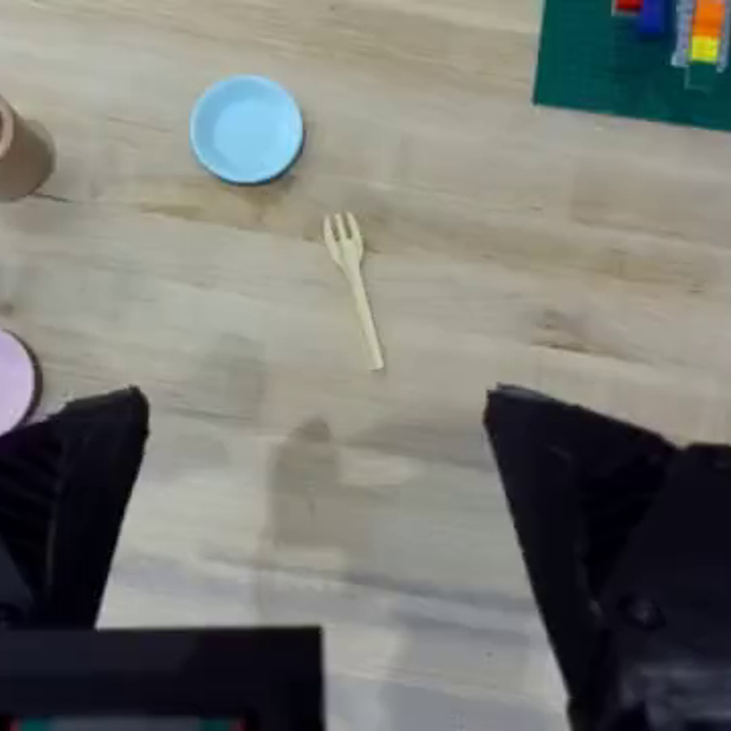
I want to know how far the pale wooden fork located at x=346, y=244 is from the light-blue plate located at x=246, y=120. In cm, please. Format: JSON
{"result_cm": 11.5}

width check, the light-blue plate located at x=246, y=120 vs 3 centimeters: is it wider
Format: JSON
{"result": true}

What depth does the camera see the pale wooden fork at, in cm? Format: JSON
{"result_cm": 51.6}

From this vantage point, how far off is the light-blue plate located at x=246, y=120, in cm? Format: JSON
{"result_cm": 52.8}

